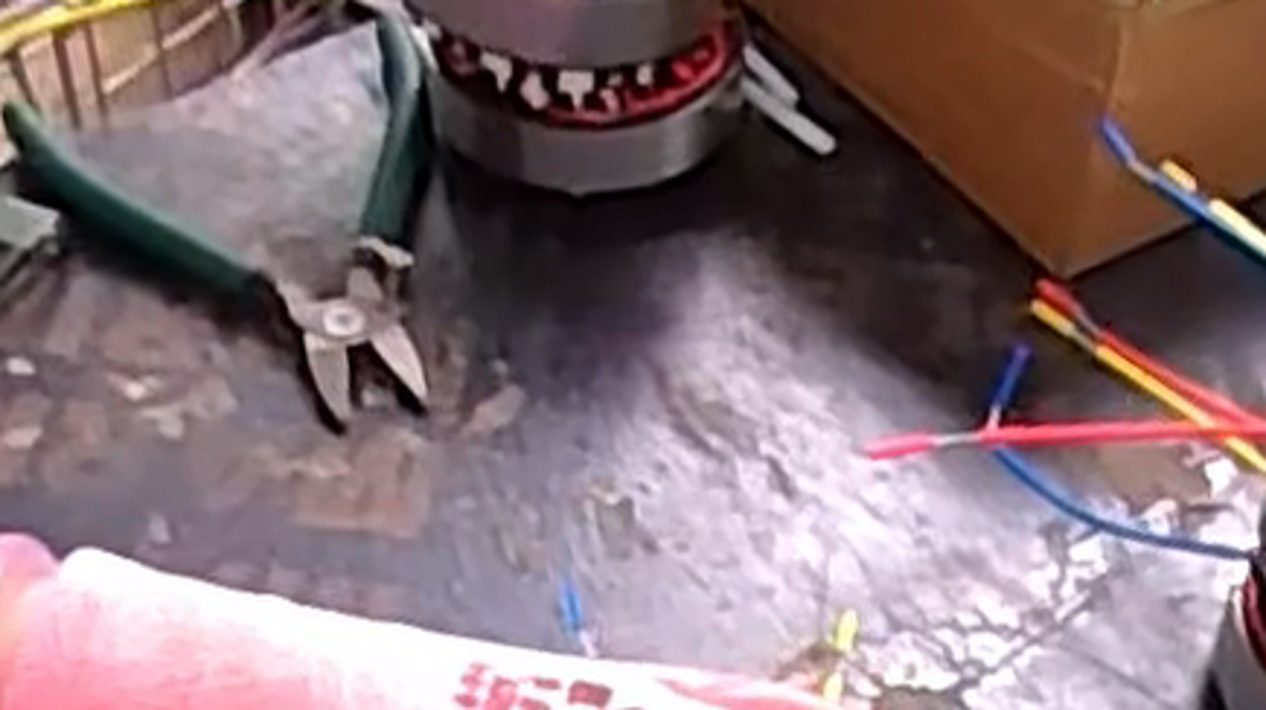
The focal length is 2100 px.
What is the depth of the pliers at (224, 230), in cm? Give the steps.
Edges: (13, 149), (435, 149)
Real size across the line of sight: about 11.4 cm
Apparent size = 435 - 13 = 422 px
Depth = focal length * real size / apparent size = 2100 * 11.4 / 422 = 56.7 cm
